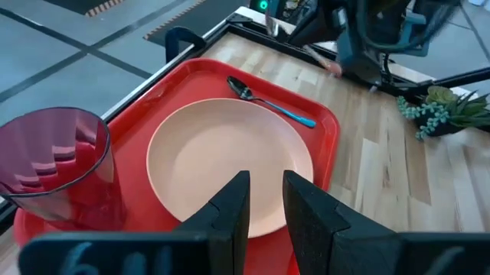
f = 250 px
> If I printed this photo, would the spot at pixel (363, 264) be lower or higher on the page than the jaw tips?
lower
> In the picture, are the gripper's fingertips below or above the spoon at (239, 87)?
below
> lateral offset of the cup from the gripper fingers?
0.142 m to the left
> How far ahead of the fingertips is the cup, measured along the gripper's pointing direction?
0.073 m
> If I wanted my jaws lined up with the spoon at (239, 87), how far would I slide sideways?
0.028 m to the left
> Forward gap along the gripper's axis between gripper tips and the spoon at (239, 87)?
0.423 m
